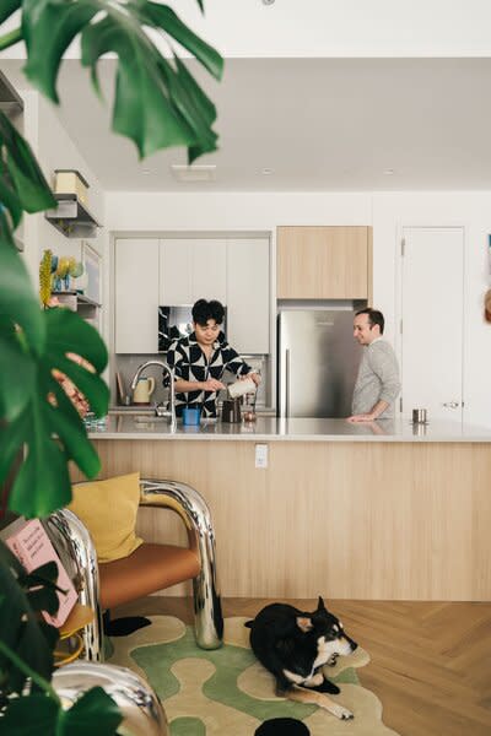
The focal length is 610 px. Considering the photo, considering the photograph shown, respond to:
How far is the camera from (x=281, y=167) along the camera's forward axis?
4.36 meters

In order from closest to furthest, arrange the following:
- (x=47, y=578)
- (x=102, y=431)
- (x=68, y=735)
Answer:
(x=68, y=735) → (x=47, y=578) → (x=102, y=431)

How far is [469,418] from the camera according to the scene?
5.00m

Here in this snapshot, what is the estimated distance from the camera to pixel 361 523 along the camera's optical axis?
2934 mm

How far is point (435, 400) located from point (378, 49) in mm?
2956

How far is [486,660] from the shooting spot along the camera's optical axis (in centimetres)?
229

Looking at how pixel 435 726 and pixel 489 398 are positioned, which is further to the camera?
pixel 489 398

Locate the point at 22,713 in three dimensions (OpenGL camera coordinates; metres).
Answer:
(-0.18, -0.27, -0.48)

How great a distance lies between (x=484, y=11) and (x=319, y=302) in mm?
2785

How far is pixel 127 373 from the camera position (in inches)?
209

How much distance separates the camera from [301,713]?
6.27 feet

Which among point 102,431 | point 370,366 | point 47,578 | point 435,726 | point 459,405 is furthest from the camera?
point 459,405

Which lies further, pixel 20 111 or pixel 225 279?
pixel 225 279

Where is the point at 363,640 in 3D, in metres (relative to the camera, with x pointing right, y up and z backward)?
(0.48, -1.10, -2.46)

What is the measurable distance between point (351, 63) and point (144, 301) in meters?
2.77

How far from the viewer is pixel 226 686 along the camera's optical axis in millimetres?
2080

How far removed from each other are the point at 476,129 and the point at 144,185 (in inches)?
96.8

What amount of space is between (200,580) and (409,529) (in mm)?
1119

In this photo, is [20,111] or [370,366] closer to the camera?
[20,111]

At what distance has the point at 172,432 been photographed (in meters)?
2.80

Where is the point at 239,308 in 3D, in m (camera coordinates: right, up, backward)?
(-0.05, 0.49, -5.10)

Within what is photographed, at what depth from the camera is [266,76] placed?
3002 mm

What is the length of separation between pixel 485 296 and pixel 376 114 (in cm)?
208
